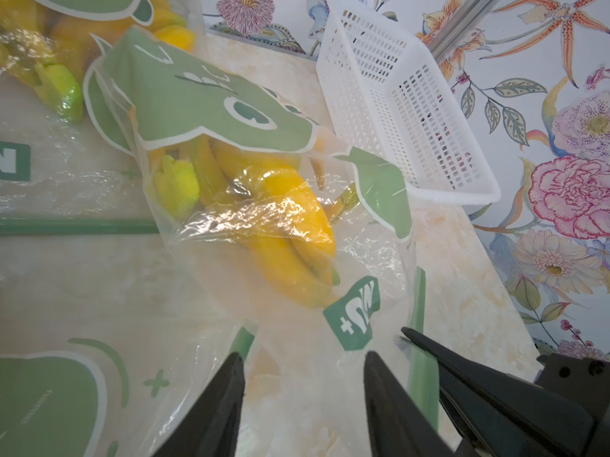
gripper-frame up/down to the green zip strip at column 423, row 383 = down 0.038 meters
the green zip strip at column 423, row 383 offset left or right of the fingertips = right 0.060 meters
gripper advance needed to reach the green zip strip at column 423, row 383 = 0.018 meters
